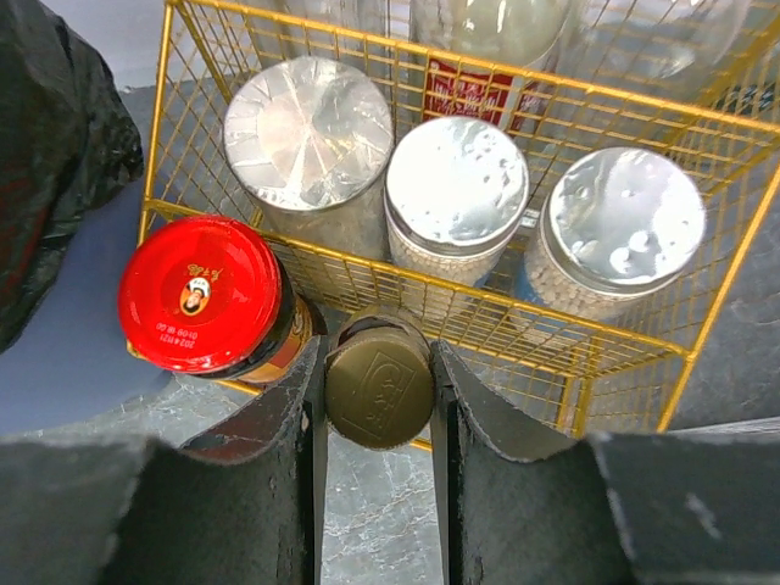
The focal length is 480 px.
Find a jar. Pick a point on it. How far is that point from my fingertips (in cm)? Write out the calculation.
Where the fingertips would meet: at (380, 351), depth: about 14.9 cm
Jar: at (212, 310), depth: about 18.6 cm
Ahead = object depth - fingertip depth = 18.6 - 14.9 = 3.7 cm
Right of the fingertips: about -6.6 cm
Down from the fingertips: about -1.2 cm
Distance = sqrt(ahead^2 + right^2 + down^2) = sqrt(3.7^2 + (-6.6)^2 + (-1.2)^2) = 7.7 cm
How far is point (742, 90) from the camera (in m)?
0.22
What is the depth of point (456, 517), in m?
0.10
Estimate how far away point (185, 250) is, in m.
0.19
